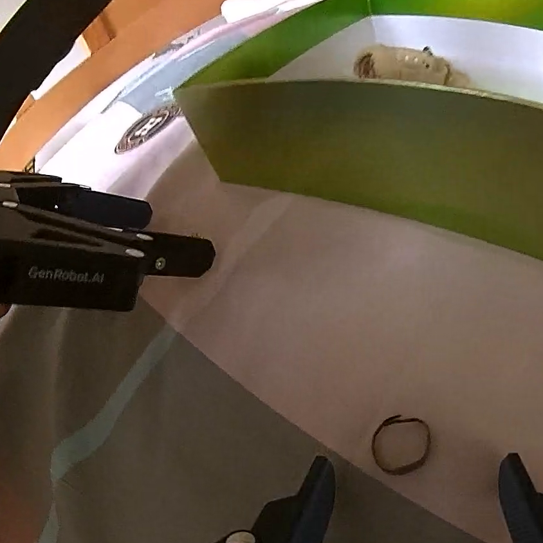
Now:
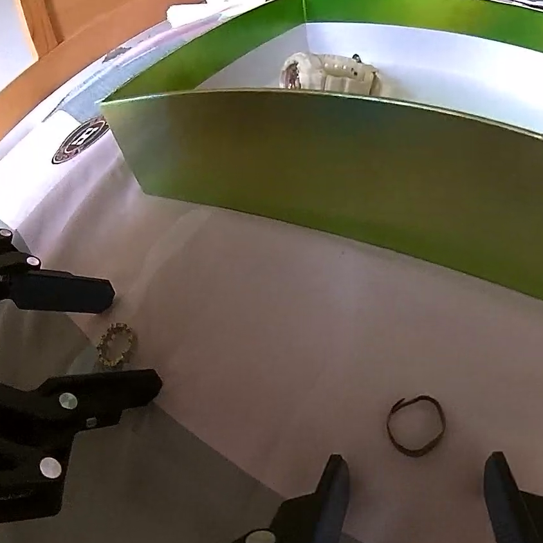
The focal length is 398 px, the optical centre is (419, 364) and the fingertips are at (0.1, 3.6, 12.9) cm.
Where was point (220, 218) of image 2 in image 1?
[302, 205]
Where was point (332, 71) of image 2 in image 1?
[405, 62]
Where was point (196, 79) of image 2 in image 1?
[270, 68]
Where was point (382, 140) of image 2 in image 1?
[460, 130]
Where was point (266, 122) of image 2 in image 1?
[345, 111]
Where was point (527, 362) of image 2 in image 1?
out of view
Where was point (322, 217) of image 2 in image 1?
[405, 205]
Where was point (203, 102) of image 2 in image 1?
[280, 91]
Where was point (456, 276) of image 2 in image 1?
[541, 266]
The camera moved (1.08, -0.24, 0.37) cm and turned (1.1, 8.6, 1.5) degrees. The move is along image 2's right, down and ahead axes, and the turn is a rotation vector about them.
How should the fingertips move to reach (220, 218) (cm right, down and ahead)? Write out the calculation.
In image 1: (302, 205)
Lens distortion: too large to triangulate
Estimated depth: about 17.2 cm
Right of the camera: about -10.0 cm
Down from the camera: about -7.3 cm
Offset = (right, down, depth) - fingertips = (-10.0, -7.3, 17.2) - (0.1, 3.6, 12.9) = (-10.1, -10.9, 4.3) cm
Between the fingers? no
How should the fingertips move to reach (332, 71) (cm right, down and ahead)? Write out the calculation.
In image 1: (405, 62)
Lens distortion: too large to triangulate
Estimated depth: about 19.7 cm
Right of the camera: about -5.5 cm
Down from the camera: about -18.6 cm
Offset = (right, down, depth) - fingertips = (-5.5, -18.6, 19.7) - (0.1, 3.6, 12.9) = (-5.6, -22.2, 6.8) cm
Between the fingers? no
